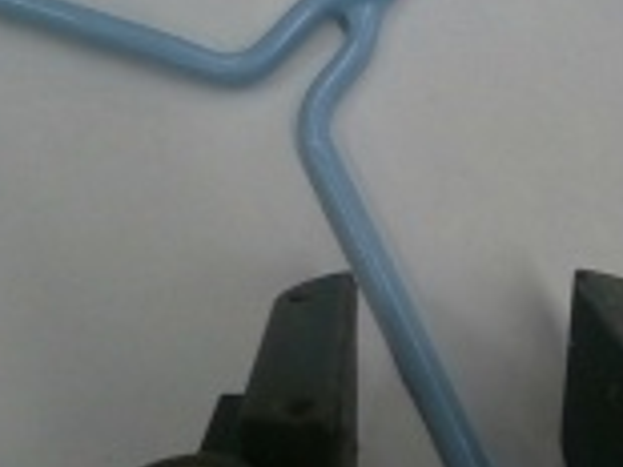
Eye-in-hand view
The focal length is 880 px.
Of the spot at column 391, row 348 and the spot at column 291, row 364, which is a longer way from the camera?
the spot at column 391, row 348

camera to the spot at column 327, row 42 distance pls
Measure in mm.
126 mm

Estimate the distance between the camera and the spot at column 279, row 215. Measure in mm.
121 mm

From the camera, how far is the spot at column 223, row 130? Measure in mm.
124 mm

Does the spot at column 500, row 424 fall at a range of less than 90 mm from the camera? Yes or no?
no

Please determine how far apart the spot at column 327, row 42 and the spot at column 488, row 384 are. Measure in mm.
53 mm

